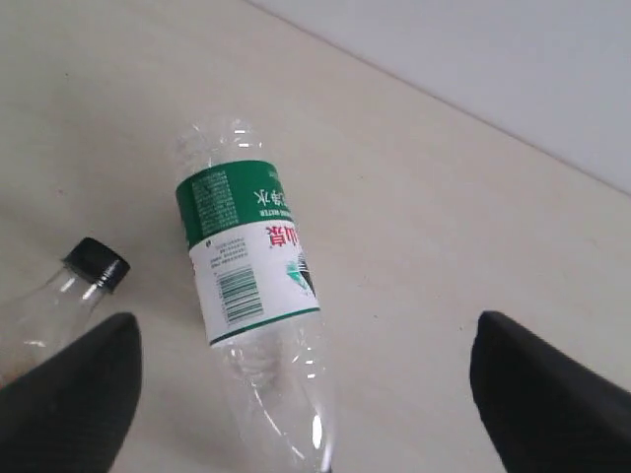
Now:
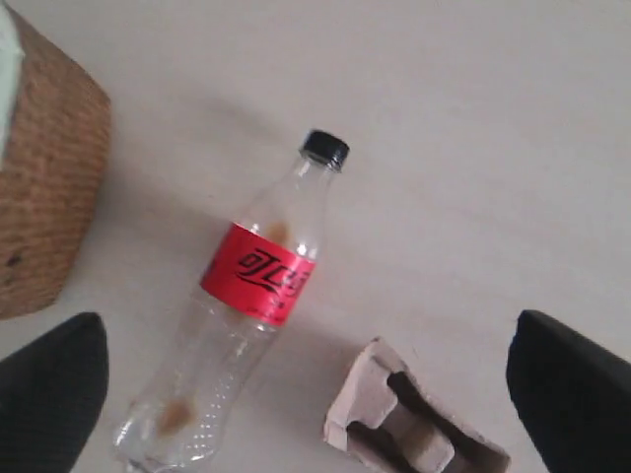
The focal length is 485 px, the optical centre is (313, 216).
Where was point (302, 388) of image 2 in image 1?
out of view
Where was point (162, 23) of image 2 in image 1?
out of view
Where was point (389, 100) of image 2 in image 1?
hidden
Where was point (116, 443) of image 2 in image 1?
out of view
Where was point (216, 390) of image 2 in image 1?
out of view
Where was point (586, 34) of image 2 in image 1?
[433, 171]
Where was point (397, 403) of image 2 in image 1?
out of view
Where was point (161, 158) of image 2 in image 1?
out of view
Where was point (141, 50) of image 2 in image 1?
out of view
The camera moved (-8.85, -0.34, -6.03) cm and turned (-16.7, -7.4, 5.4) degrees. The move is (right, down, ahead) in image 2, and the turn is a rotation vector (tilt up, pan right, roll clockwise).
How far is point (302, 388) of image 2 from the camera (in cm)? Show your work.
Match in image 1: out of view, so can't triangulate
Estimated depth: about 34.8 cm
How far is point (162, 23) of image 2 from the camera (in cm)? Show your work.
Match in image 1: out of view, so can't triangulate
Estimated depth: about 36.9 cm
